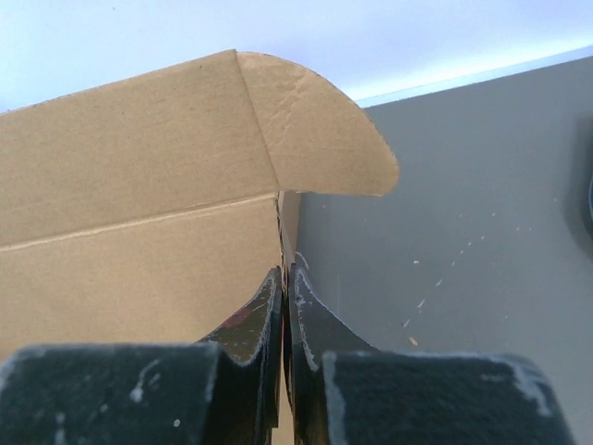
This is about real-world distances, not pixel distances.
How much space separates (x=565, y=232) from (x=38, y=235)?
0.404 metres

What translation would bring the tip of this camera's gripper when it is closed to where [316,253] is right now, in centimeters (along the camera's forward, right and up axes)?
(24.0, 2.5, -1.0)

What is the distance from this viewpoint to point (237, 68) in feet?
0.412

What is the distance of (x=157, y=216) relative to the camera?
162mm

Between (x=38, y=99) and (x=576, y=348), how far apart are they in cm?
65.5

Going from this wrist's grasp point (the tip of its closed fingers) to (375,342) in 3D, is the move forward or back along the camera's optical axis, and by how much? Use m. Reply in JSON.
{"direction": "forward", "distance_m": 0.178}

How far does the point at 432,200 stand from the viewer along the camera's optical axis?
1.258ft

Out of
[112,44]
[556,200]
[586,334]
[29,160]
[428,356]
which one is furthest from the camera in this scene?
[112,44]

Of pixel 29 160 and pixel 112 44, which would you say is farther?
pixel 112 44

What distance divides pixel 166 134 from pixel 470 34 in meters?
0.427

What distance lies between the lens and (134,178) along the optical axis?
0.153 meters

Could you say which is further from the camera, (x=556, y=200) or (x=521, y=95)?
(x=521, y=95)

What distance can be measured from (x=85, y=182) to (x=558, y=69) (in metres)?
0.512

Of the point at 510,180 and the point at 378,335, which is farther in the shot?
the point at 510,180

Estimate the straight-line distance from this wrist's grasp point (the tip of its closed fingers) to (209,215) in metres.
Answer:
0.044

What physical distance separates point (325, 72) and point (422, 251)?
0.847ft

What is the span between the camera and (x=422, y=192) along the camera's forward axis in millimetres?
392

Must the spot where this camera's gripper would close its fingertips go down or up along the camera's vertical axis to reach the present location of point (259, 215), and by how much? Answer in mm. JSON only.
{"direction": "up", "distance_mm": 25}

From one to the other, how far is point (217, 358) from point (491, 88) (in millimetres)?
506

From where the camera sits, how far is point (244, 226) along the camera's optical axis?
16.3cm

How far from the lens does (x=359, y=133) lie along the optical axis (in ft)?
0.428

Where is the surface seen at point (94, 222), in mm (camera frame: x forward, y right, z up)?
(166, -93, 1)

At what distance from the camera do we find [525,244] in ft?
1.097

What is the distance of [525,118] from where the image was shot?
404mm

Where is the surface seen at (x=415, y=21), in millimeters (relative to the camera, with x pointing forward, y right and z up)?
(409, 136, 232)

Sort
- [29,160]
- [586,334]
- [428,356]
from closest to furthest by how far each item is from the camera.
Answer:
[428,356] < [29,160] < [586,334]

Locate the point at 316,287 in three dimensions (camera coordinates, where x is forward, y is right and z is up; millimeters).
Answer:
(370, 20, -63)
